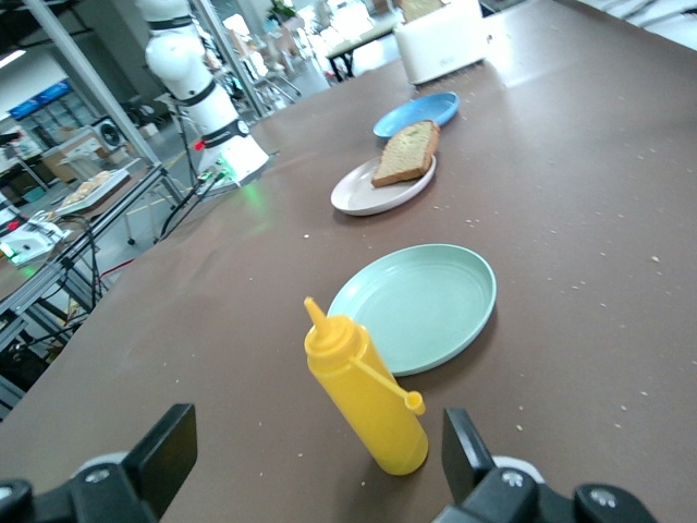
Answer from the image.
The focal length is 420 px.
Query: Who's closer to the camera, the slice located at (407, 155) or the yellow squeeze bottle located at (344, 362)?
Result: The yellow squeeze bottle is closest.
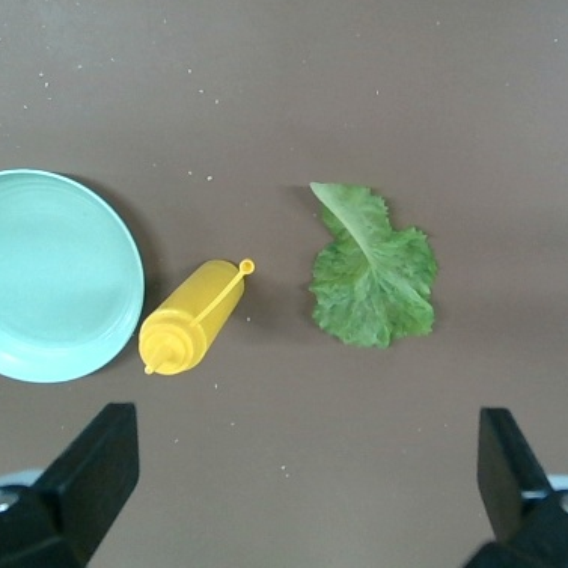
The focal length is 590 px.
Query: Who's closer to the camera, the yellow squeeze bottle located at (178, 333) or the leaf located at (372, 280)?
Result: The yellow squeeze bottle is closest.
